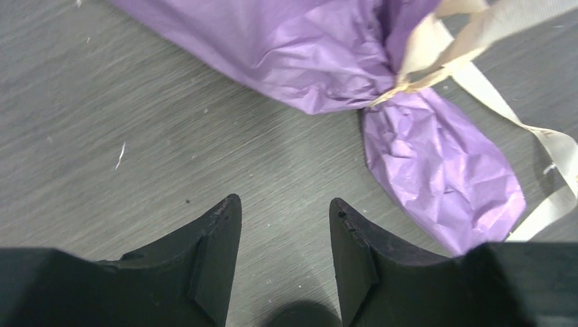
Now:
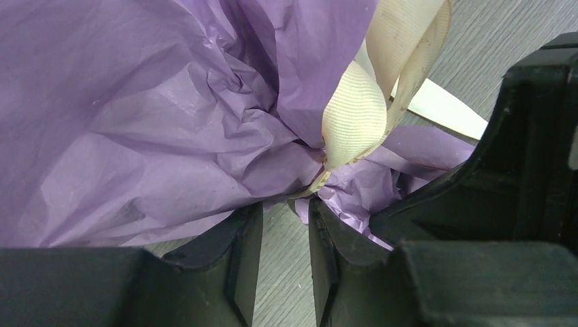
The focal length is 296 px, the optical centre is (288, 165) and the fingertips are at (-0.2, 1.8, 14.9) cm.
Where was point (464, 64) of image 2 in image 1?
[503, 61]
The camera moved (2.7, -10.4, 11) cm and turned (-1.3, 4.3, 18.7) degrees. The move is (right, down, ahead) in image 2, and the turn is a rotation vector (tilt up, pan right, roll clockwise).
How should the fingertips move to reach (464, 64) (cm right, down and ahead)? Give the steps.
Same point in image 1: (503, 61)
Lens distortion: small
Without the rotation = (503, 61) rotated by (1.3, -4.3, -18.7) degrees = (430, 0)
Parallax in y = 0 - 64 = -64 px
Pixels from centre = 0 - 165 = -165 px
Depth = (focal length × move down - pixels from centre × move ahead) / parallax = (296 × (-10.4) - (-165) × 11) / (-64) = (-3078.4 - (-1815)) / (-64) = -1263.4 / (-64) = 19.7 cm
Right of the camera ≈ 11.9 cm
Down from the camera ≈ -6.8 cm
From the fingertips = (right, down, depth) - fingertips = (11.9, -6.8, 19.7) - (-0.2, 1.8, 14.9) = (12.1, -8.6, 4.8) cm
If I closed now, would that point be between the fingertips? no
